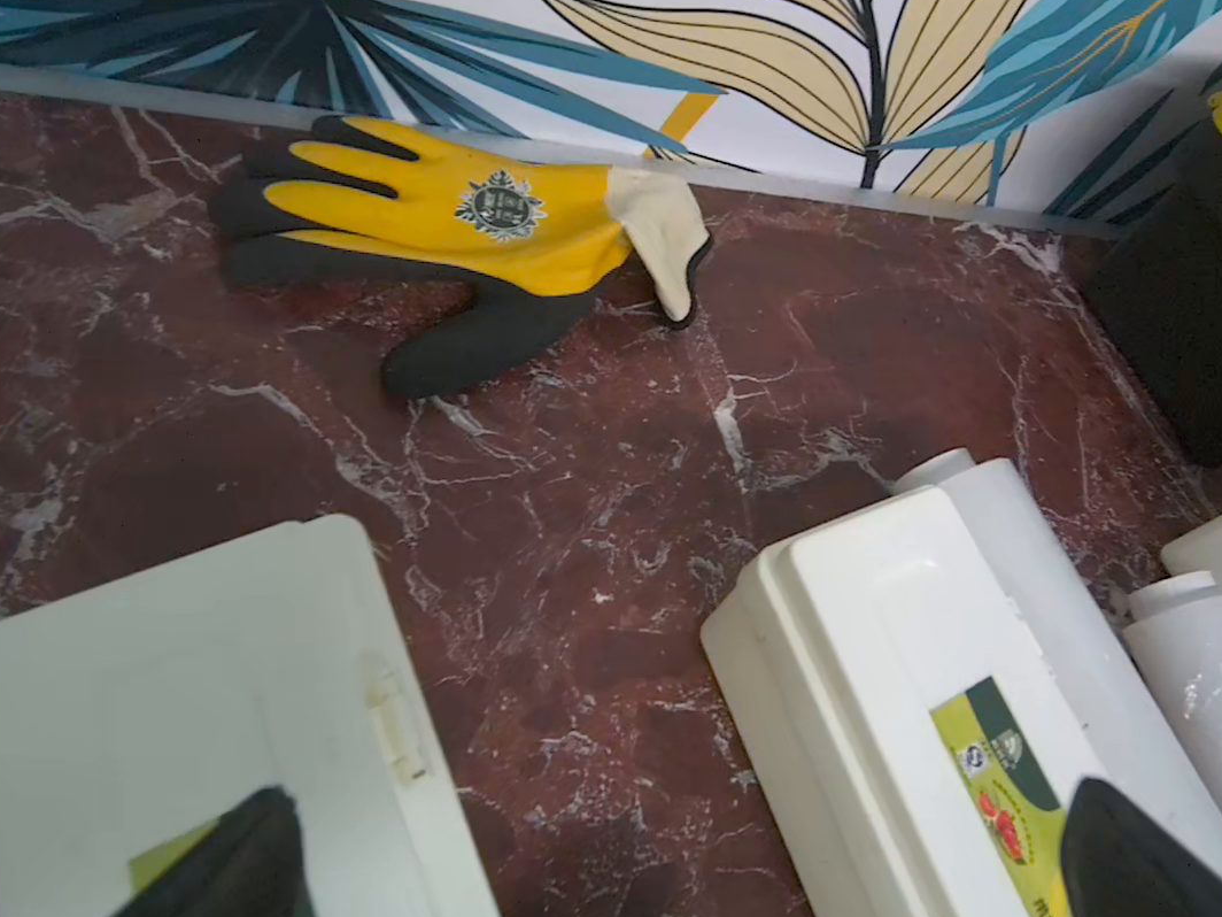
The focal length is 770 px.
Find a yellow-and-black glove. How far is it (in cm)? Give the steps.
Pixel: (378, 199)
Endpoints: (216, 225), (692, 314)
Size in the image = √((692 − 216)² + (314 − 225)²) = 484 px
Real size ≈ 21.8 cm
Distance from the camera = focal length × real size ÷ size in the image = 770 × 21.8 ÷ 484 = 34.7 cm
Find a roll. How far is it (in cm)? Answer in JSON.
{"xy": [1113, 707], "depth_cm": 30.5}
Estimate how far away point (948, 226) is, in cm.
52.9
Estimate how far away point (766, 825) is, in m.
0.29
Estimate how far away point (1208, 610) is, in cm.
35.8
